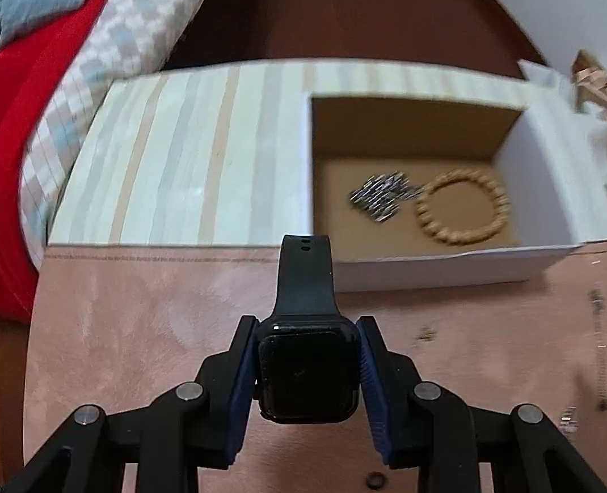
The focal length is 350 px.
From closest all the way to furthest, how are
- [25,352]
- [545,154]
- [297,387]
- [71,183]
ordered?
1. [297,387]
2. [545,154]
3. [71,183]
4. [25,352]

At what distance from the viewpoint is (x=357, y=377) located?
0.352 ft

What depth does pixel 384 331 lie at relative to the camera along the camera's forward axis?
0.230m

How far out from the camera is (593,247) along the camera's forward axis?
0.246 m

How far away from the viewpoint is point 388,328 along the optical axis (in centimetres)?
23.1

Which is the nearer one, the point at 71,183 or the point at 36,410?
the point at 36,410

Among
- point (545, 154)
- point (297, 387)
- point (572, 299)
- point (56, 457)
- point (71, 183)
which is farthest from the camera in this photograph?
point (71, 183)

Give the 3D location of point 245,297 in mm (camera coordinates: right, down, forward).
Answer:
(-41, 36, 242)

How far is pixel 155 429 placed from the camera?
0.063 meters

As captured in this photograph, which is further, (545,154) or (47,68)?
(47,68)

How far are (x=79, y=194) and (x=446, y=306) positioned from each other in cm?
33.3

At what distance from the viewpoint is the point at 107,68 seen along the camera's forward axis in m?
0.329

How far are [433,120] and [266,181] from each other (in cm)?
14.1

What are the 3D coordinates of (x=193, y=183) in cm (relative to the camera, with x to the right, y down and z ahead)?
(-9.2, -5.2, 27.9)

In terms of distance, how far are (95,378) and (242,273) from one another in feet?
0.475

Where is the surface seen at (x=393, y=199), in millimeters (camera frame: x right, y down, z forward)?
(70, -37, 264)

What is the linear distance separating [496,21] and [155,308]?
164.8 cm

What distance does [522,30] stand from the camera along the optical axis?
971 mm

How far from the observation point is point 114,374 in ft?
0.720

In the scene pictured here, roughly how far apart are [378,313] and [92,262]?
0.760 ft

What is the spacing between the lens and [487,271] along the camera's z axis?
0.674ft

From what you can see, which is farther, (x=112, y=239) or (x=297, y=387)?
(x=112, y=239)

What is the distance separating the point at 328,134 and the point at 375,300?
0.426 feet
